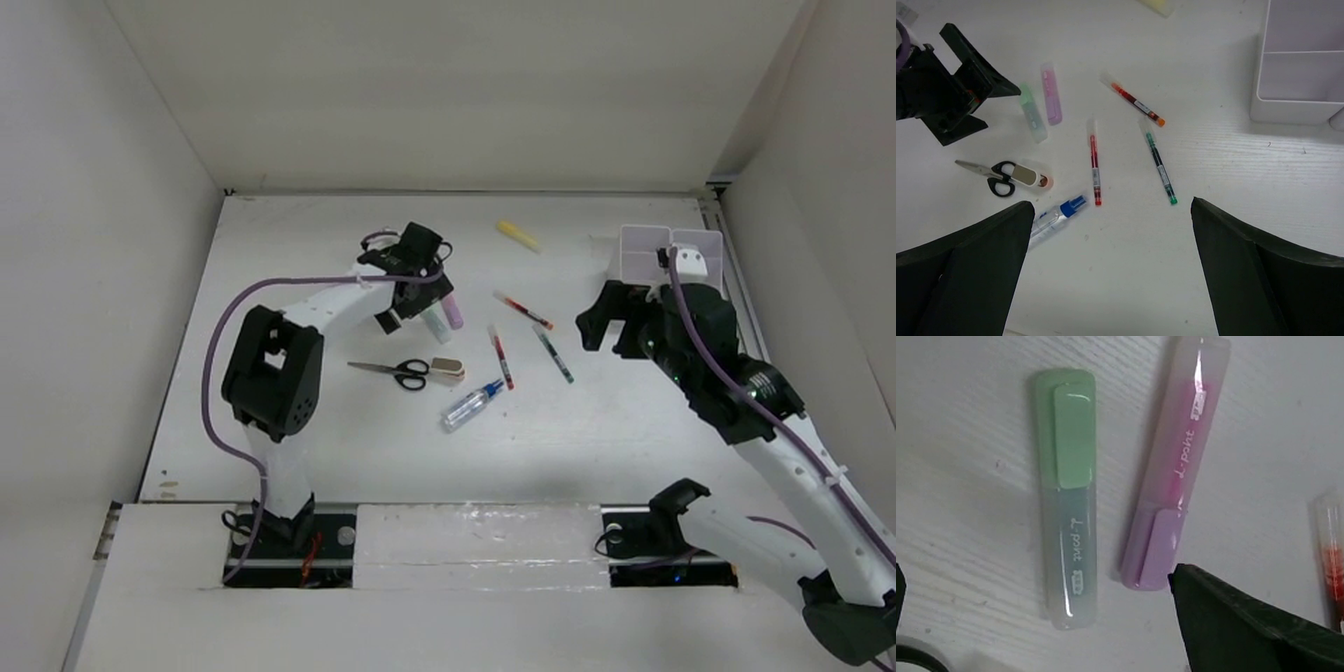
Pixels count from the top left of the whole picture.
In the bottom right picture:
Prompt: Determine whether the green highlighter at (1069, 512) is positioned to the right of the gripper in the frame. Return a boolean.
Response: true

Prompt: From the fingertips, how far forward (along the gripper axis) is the green highlighter at (1069, 512) in centimeters? No need to be exact.
Response: about 5 centimeters

